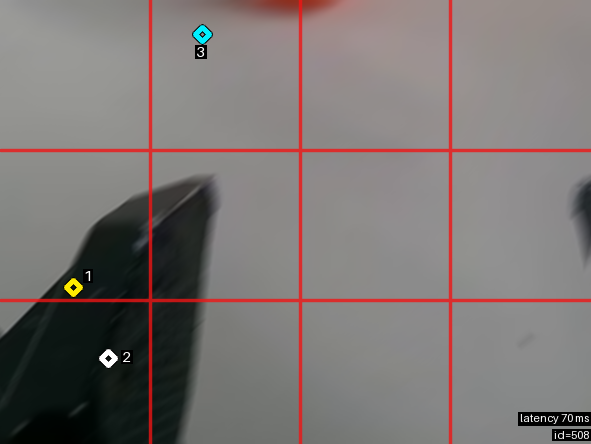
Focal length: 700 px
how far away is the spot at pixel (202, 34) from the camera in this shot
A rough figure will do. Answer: From where the picture was taken, the spot at pixel (202, 34) is about 8 in away.
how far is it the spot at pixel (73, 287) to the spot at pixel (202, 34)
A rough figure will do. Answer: Taking depth into account, the spot at pixel (73, 287) and the spot at pixel (202, 34) are 5 in apart.
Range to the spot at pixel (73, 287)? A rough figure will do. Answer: Along the camera's viewing axis, the spot at pixel (73, 287) is 3 in out.
